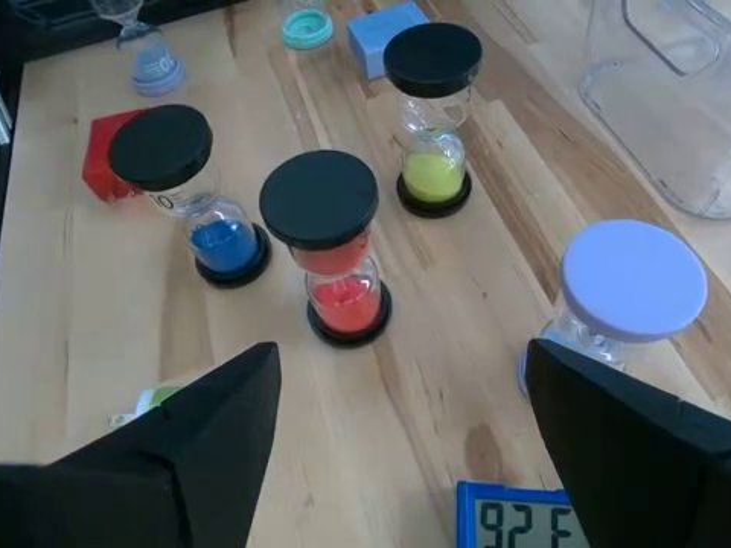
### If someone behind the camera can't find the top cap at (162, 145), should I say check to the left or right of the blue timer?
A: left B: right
A

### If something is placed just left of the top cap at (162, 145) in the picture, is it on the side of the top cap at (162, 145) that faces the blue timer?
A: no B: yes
A

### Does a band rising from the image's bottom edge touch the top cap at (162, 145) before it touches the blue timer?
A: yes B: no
B

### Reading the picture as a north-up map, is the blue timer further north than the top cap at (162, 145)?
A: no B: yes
A

